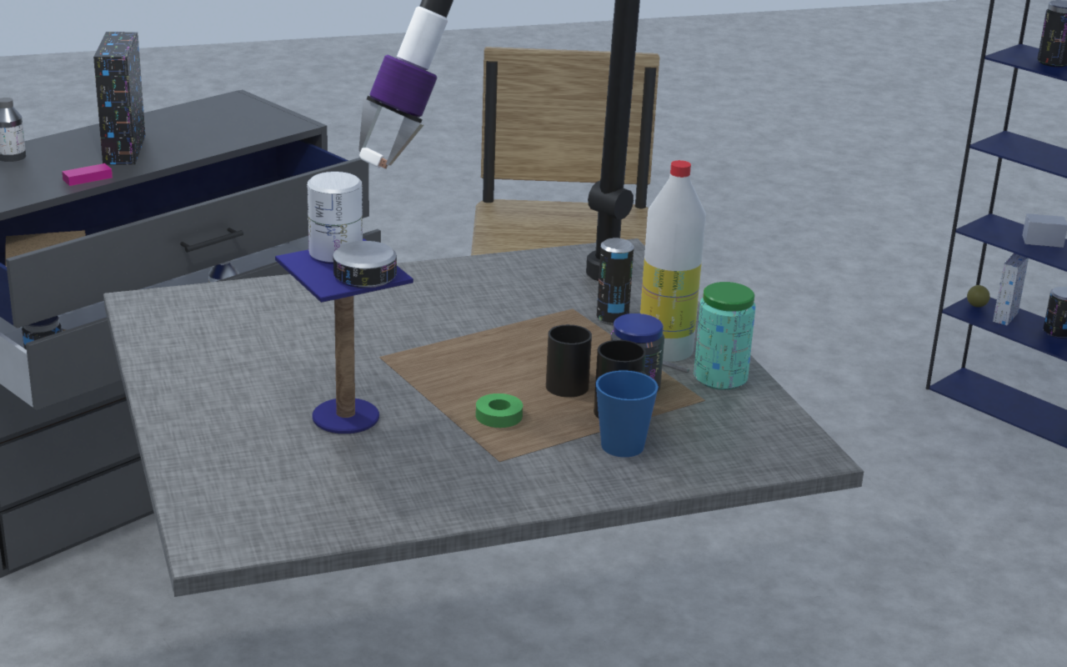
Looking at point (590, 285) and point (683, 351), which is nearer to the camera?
point (683, 351)

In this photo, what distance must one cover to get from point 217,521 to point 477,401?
44.3 cm

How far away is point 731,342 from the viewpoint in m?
2.421

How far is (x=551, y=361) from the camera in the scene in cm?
241.0

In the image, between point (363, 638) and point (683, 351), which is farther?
point (363, 638)

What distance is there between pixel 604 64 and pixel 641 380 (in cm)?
176.0

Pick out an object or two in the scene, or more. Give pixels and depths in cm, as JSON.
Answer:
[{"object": "bottle", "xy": [674, 261], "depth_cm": 246.3}]

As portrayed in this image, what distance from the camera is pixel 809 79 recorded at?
258.37 inches

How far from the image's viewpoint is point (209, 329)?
2.577 m

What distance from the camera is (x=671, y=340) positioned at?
2.523 m

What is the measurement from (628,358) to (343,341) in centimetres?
41.9

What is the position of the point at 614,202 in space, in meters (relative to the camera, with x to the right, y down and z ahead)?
(0.136, -0.219, 2.721)

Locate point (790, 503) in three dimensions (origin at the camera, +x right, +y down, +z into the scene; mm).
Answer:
(587, 387, 3721)

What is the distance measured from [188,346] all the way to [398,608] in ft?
3.239

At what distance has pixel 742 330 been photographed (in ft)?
7.930

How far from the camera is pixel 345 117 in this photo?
19.517 feet

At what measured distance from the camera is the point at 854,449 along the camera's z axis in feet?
12.950

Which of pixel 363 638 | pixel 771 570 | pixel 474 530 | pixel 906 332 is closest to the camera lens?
pixel 474 530
